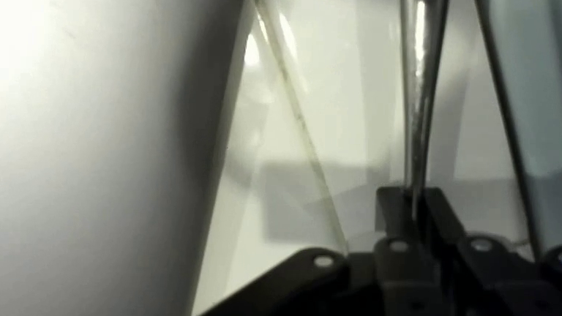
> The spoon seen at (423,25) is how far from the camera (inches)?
Looks like 5.7 in.
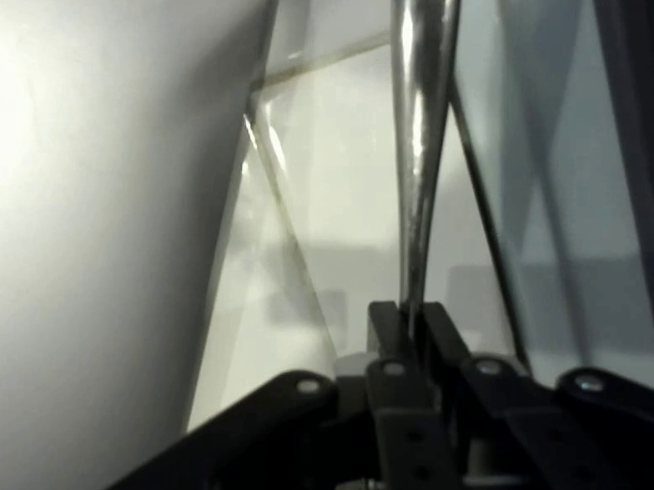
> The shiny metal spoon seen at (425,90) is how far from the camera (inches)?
Looks like 5.9 in.
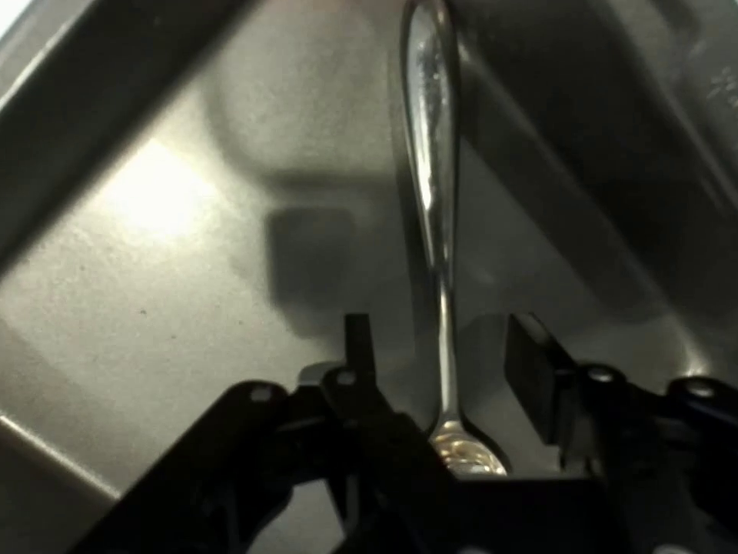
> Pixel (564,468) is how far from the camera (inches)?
Looks like 5.2 in.
